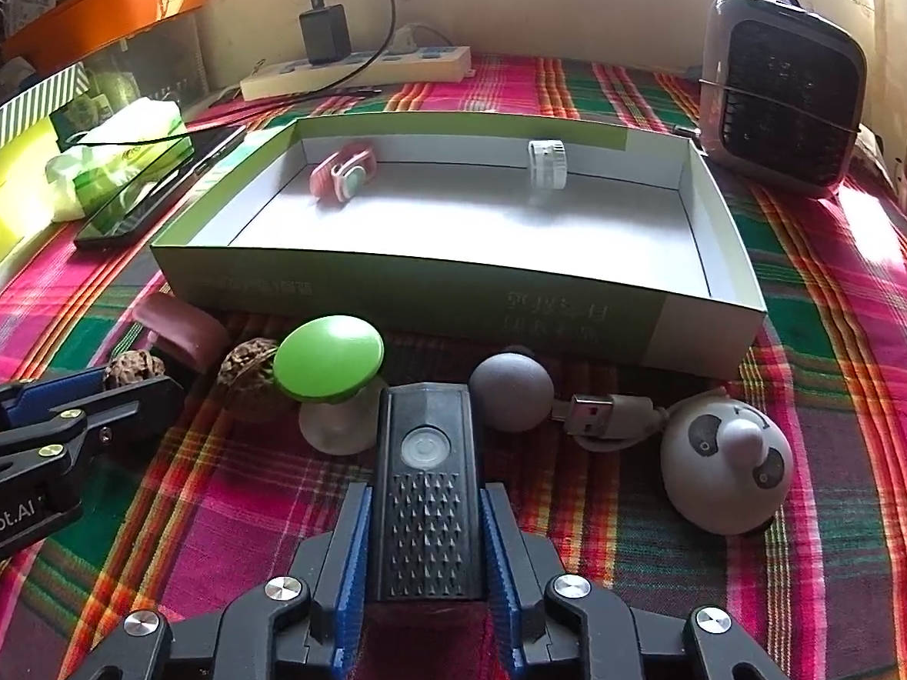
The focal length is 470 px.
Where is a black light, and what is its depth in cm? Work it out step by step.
Location: (428, 478)
Opposite edges: (374, 492), (478, 491)
Size in the image = sqrt((478 - 374)^2 + (492 - 491)^2) = 104 px
Actual size ≈ 2.5 cm
Distance = focal length * actual size / size in the image = 470 * 2.5 / 104 = 11.3 cm
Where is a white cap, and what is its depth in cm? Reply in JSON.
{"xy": [548, 165], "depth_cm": 21.6}
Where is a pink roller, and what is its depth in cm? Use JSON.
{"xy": [341, 174], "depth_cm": 23.8}
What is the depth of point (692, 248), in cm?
19.4
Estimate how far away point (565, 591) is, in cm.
7.6
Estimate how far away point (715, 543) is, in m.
0.11
